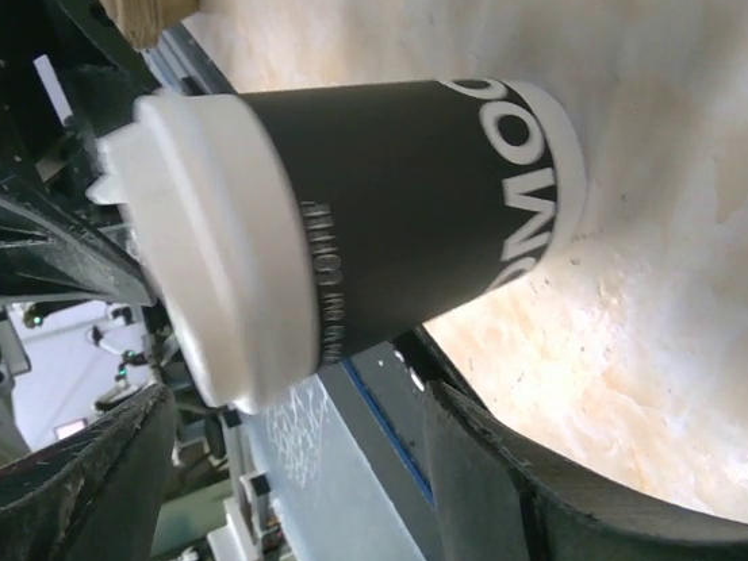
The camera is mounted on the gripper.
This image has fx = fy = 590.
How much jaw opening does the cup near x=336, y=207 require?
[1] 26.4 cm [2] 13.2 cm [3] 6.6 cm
3
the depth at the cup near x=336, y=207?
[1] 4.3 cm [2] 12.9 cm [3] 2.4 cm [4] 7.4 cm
2
